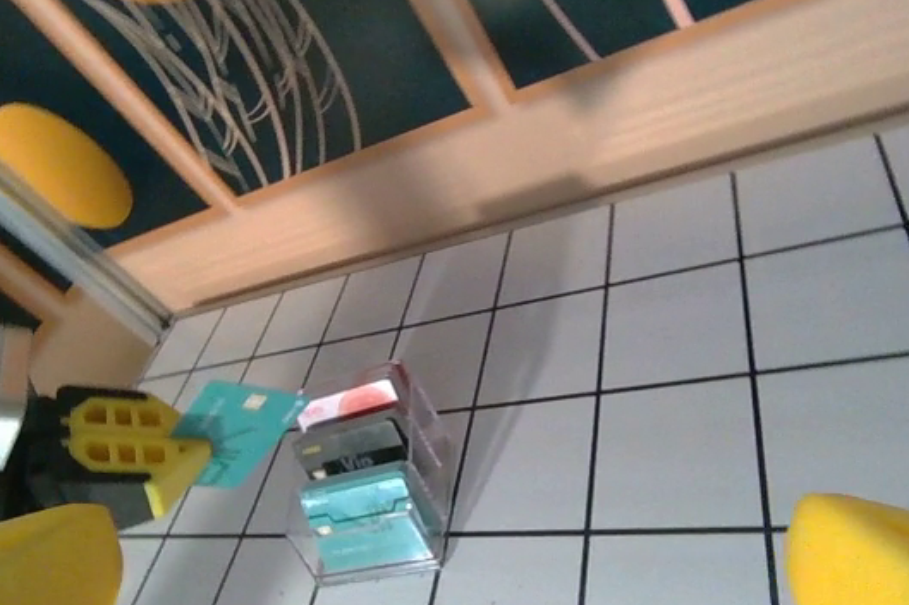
Forward gap along the approach axis between gripper tips and the teal credit card at column 244, row 421? Use centimetres.
19.4 cm
